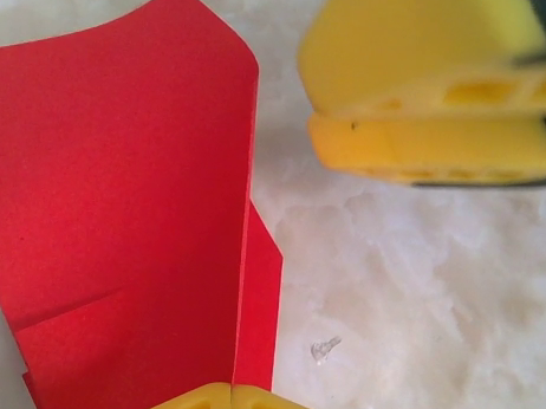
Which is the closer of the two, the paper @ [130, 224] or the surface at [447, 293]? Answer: The paper @ [130, 224].
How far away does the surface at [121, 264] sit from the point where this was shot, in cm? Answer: 13.5 cm.
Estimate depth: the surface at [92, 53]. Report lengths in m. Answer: 0.169 m.
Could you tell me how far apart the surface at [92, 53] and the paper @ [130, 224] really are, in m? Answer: 0.070 m.
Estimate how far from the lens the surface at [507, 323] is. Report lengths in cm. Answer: 21.7 cm.
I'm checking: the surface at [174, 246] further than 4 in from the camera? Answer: Yes.
